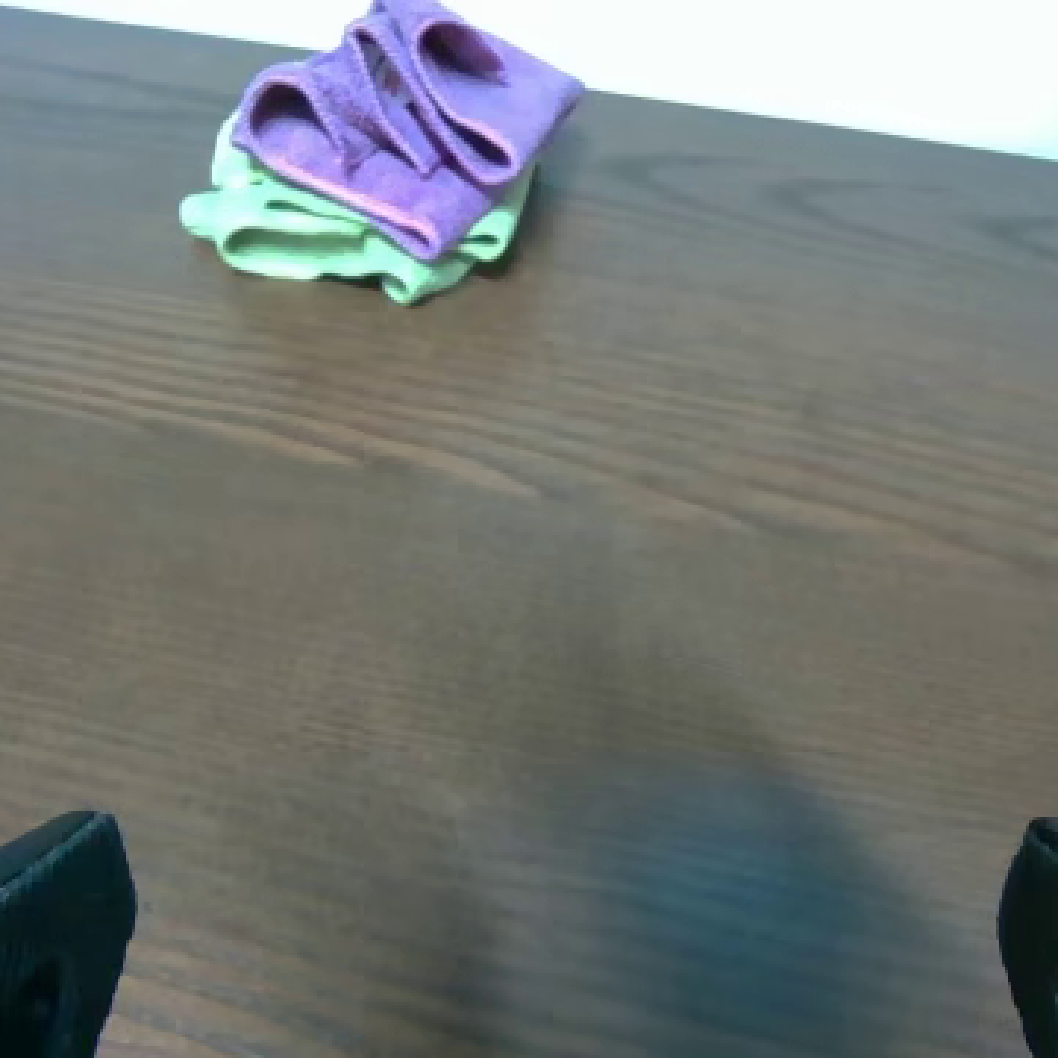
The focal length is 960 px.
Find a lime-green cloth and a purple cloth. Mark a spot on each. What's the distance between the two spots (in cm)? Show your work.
Lime-green cloth: pixel (289, 236), depth ≈ 37.8 cm
Purple cloth: pixel (407, 121), depth ≈ 36.3 cm
Gap across the image ≈ 6.3 cm
Depth gap = 37.8 − 36.3 = 1.5 cm
Total distance = √(gap across the image² + depth gap²) = √(6.3² + 1.5²) = 6.5 cm
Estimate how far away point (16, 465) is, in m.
0.309
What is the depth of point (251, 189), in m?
0.367
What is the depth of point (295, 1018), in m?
0.204
